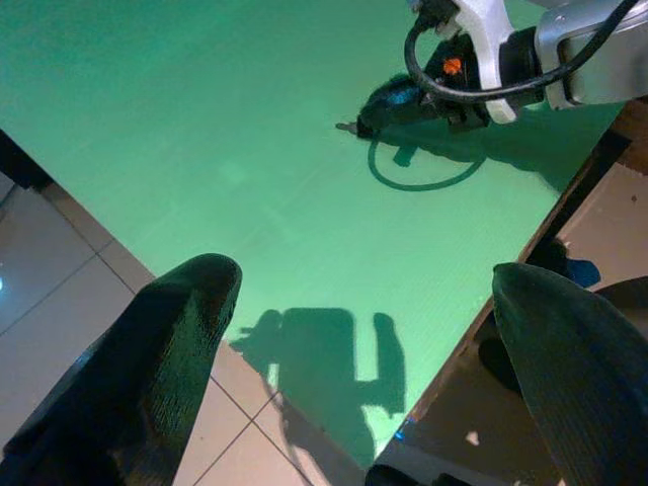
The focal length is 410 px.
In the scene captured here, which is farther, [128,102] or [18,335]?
[18,335]

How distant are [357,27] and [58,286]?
2.664 ft

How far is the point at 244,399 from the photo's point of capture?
780 mm

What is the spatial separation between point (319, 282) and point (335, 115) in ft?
0.524

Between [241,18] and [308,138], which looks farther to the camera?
[241,18]

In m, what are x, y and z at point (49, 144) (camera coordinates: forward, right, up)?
(0.354, -0.243, 0.089)

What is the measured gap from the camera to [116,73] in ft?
1.298

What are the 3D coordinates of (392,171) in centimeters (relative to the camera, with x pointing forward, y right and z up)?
(33.9, 5.3, 6.1)

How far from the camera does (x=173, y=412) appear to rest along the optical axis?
0.231ft

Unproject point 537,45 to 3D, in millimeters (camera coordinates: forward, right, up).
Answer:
(226, 116, 112)

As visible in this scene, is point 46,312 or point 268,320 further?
point 46,312

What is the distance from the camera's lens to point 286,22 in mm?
427

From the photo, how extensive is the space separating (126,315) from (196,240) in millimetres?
250

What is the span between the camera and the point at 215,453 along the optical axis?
744 mm

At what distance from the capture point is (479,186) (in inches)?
13.02

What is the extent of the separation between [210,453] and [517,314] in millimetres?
792

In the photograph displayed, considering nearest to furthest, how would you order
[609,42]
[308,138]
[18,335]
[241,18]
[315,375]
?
[609,42]
[315,375]
[308,138]
[241,18]
[18,335]

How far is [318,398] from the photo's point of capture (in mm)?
260

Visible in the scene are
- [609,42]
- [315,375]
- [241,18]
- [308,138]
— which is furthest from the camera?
[241,18]

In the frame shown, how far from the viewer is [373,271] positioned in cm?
29.9

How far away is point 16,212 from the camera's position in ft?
3.062

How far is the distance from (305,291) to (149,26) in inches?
13.46

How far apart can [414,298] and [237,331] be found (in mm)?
125
